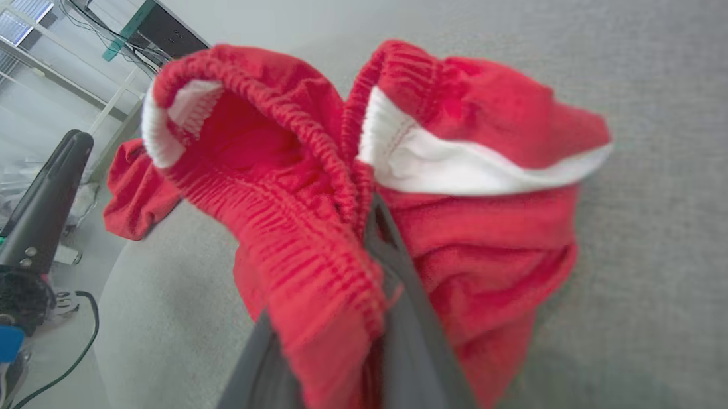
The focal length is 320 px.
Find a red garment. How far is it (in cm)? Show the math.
Position in the image: (146, 195)
Edge pixels: (111, 166), (152, 224)
Apparent size = sqrt((152 - 111)**2 + (224 - 166)**2) = 71 px
Actual size ~ 9.2 cm
Distance = focal length * actual size / apparent size = 320 * 9.2 / 71 = 41.5 cm
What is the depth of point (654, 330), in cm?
10.0
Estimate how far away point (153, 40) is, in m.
1.72
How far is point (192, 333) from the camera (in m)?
0.26
